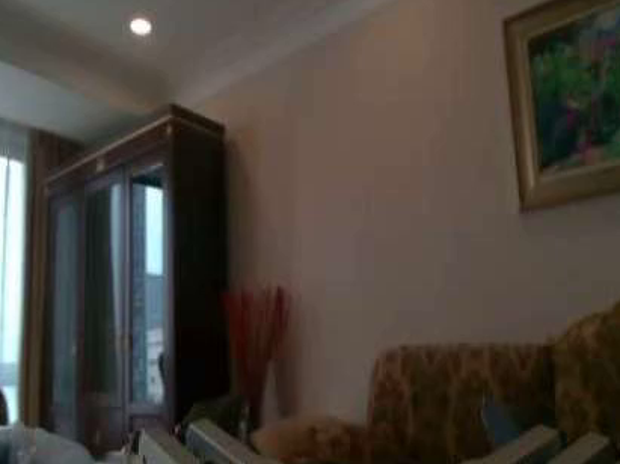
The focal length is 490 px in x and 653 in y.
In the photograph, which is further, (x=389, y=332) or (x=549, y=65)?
(x=389, y=332)

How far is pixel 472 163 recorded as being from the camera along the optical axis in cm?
219.0

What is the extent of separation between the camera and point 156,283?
112.09 inches

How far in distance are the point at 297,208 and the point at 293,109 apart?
455 millimetres

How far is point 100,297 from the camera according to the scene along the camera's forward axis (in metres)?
3.214

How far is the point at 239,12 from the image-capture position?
2.948 meters

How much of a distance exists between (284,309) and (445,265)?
3.174ft

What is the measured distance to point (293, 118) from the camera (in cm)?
289.3

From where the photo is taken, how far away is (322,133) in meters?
2.743

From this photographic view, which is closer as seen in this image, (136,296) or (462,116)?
(462,116)

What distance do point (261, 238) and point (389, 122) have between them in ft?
3.119

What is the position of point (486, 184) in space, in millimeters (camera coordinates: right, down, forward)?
(783, -159, 2142)

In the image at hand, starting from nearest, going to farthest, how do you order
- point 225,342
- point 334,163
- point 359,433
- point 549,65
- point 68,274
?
point 359,433 → point 549,65 → point 334,163 → point 225,342 → point 68,274

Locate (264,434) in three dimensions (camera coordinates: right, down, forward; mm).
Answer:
(-196, 665, 2140)

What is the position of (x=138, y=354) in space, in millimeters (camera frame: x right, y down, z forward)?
(-1000, 538, 2888)

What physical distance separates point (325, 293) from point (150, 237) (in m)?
1.092

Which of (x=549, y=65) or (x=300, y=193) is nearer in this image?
(x=549, y=65)

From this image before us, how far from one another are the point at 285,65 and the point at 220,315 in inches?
47.34

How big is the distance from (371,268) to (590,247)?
3.246 ft

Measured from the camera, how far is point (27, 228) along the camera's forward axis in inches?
151.54

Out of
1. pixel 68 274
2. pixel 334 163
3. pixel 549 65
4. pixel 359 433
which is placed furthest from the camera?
pixel 68 274

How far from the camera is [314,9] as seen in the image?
283.0cm

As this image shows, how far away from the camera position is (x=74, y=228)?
3.534 metres
